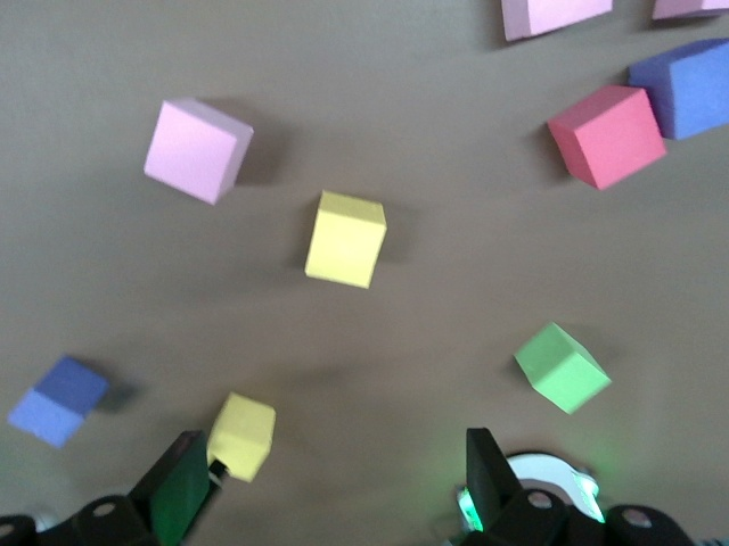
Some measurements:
If one person said the yellow block at (350, 226) is left of the pink block at (198, 147) and another said the pink block at (198, 147) is left of the yellow block at (350, 226), which claim would be wrong, the second claim or the first claim?
the first claim
Suppose the pink block at (198, 147) stays put and the yellow block at (350, 226) is blown away from it. Would the yellow block at (350, 226) drift to the right in the photo?
yes
